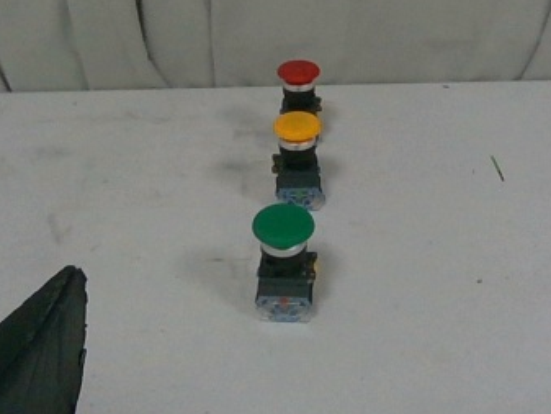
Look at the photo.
Q: In the direction the gripper is pointing, how far off is the green button at (x=282, y=225) in m? Leave out the unit.
A: 0.236
Q: fingertips to the yellow button at (x=296, y=126) under 0.76 m?
A: Yes.
Q: Tell me the sideways offset of the green button at (x=282, y=225) relative to the end effector. Use m.
A: left 0.004
